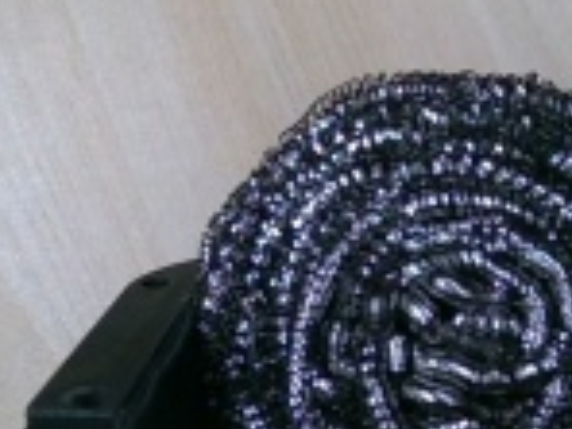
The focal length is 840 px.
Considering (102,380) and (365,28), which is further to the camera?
(365,28)

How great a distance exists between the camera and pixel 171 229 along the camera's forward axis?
6.89 inches

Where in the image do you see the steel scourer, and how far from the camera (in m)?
(469, 353), 0.078 m

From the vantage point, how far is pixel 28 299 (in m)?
0.176

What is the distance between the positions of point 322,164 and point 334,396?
2.3cm

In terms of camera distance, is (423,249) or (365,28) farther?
(365,28)

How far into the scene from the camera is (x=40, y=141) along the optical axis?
0.181m

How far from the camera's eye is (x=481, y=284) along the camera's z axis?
7.9cm

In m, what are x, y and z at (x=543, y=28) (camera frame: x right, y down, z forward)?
(0.054, -0.039, 0.171)

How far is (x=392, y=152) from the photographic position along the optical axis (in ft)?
0.273

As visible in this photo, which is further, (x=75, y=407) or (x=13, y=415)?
(x=13, y=415)

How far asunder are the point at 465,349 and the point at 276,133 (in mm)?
103

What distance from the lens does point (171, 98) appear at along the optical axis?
18.0 centimetres

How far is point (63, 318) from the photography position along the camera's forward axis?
6.88 inches

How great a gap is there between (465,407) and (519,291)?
0.012m

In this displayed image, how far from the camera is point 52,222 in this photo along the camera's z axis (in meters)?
0.178

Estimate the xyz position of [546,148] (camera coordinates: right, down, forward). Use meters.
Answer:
(0.026, -0.006, 0.081)
